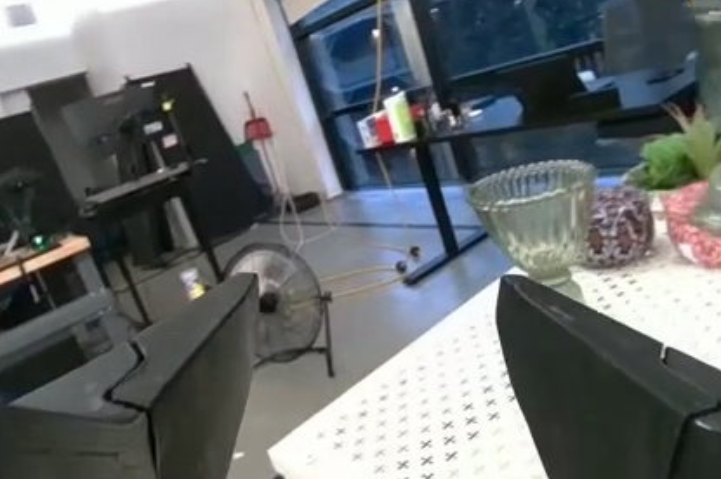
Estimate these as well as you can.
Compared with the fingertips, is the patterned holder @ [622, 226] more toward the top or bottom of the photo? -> top
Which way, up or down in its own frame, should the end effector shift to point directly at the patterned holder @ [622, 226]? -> down
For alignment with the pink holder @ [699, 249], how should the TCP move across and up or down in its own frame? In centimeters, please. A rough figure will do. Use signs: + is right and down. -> +21, +8
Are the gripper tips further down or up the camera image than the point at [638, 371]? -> up
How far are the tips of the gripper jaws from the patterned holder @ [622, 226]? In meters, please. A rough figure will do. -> 0.30
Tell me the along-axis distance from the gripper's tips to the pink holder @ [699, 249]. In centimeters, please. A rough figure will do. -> 20
